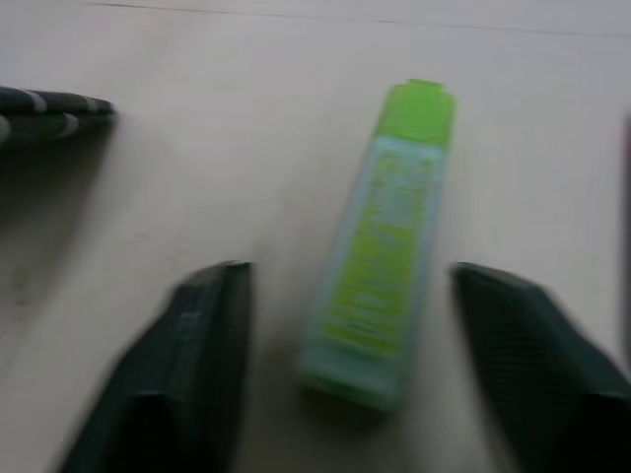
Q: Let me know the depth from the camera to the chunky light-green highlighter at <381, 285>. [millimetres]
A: about 87 millimetres
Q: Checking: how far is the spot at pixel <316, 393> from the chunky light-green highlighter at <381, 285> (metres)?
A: about 0.029 metres
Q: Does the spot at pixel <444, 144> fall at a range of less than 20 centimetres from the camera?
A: yes
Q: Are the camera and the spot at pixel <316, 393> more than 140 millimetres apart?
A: no
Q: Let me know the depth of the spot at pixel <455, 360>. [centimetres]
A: about 9.3 centimetres
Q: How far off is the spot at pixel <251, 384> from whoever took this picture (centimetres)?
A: about 8.7 centimetres
